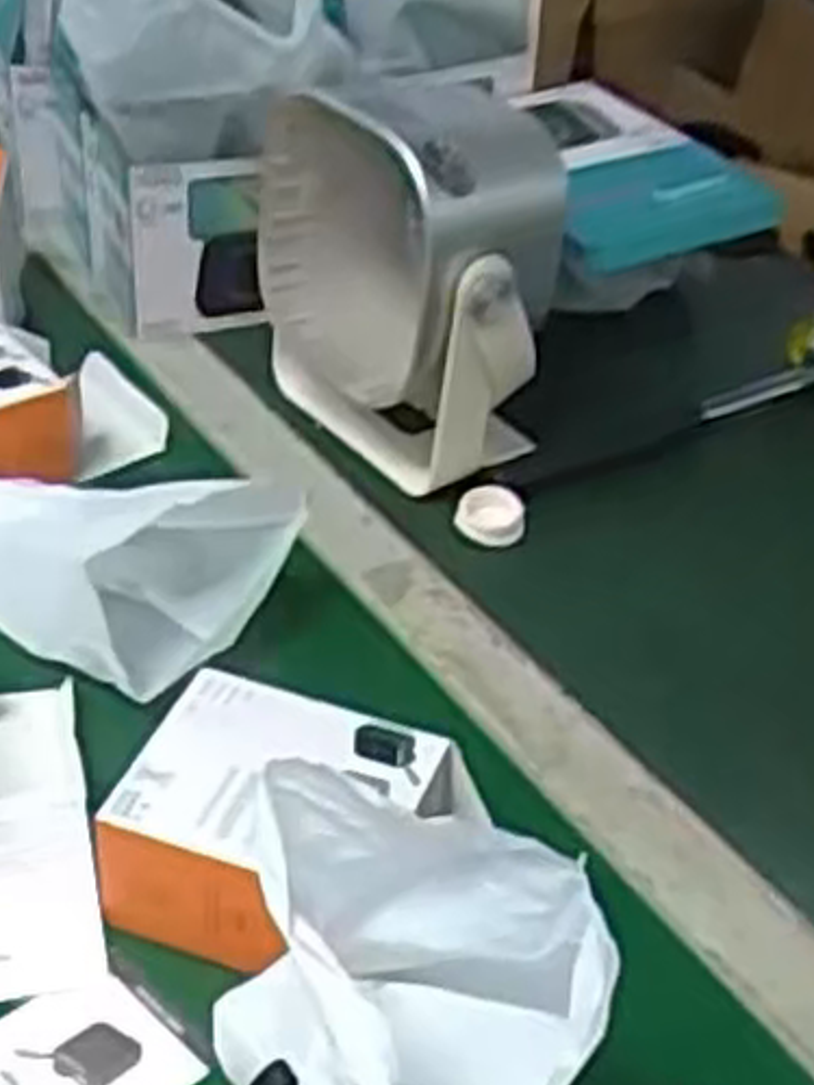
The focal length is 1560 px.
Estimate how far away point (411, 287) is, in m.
0.78
